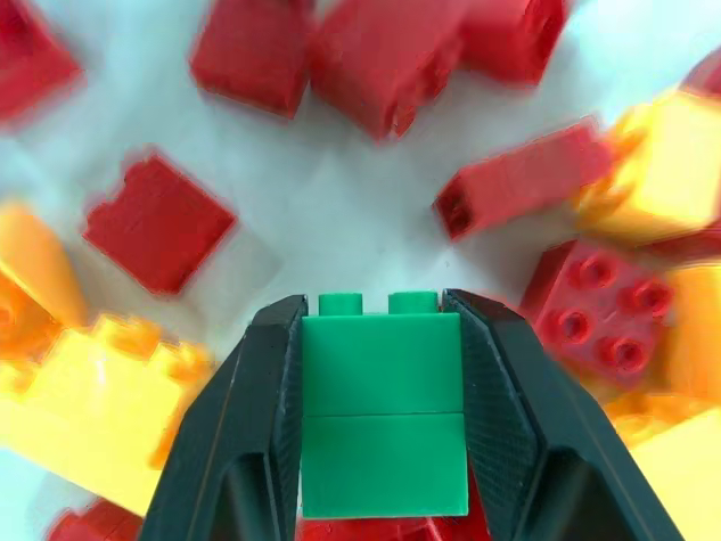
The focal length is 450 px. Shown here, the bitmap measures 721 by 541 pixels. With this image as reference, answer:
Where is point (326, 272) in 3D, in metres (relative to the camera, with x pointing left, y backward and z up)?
(0.010, -0.136, -0.001)

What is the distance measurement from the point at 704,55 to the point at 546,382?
13.9cm

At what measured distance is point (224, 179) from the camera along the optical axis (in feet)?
0.45

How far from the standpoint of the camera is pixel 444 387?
0.289ft

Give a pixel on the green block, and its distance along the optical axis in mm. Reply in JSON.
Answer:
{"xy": [383, 408], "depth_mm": 88}

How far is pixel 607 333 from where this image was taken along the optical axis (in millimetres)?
116

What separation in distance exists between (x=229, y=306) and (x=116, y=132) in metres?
0.06

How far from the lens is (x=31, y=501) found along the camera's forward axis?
0.402ft

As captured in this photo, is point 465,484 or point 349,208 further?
point 349,208

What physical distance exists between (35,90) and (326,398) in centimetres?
12.6

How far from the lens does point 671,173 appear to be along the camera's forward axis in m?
0.11

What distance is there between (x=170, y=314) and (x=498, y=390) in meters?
0.10

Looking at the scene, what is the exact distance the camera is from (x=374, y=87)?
11.3 cm

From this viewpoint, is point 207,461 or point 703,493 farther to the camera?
point 703,493

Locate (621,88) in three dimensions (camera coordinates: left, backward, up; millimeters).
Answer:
(-82, -140, 57)

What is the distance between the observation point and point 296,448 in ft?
0.25

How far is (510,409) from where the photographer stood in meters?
0.06

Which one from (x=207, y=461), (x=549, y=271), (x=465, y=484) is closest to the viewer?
(x=207, y=461)
